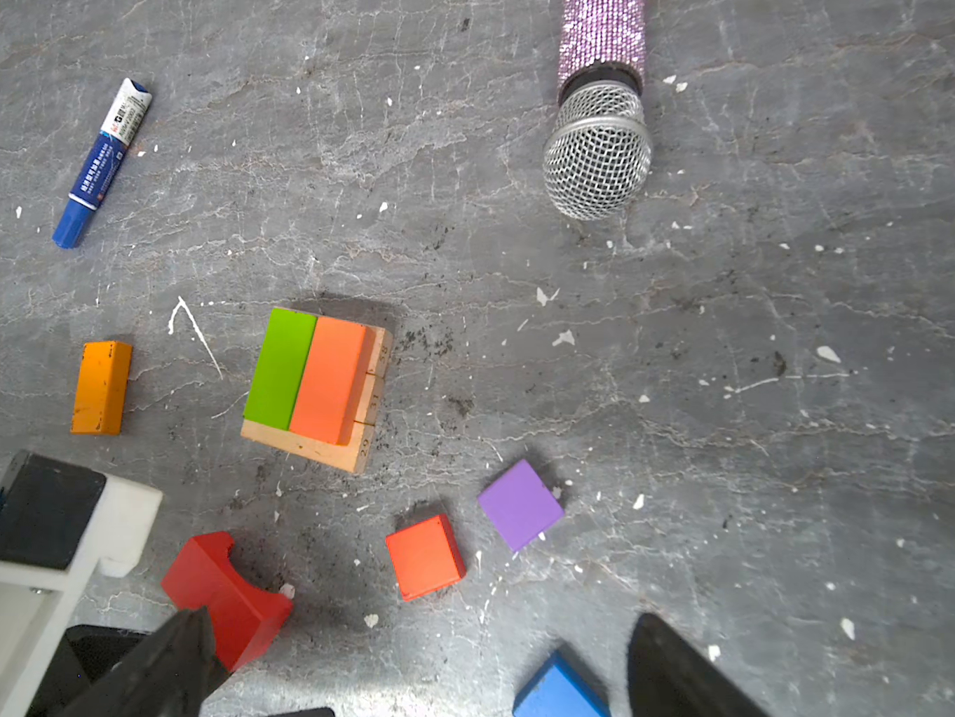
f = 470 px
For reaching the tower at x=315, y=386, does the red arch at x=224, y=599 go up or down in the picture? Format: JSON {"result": "up"}
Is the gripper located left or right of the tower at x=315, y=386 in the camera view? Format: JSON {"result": "right"}
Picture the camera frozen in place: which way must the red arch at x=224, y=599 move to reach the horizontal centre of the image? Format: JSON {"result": "right"}
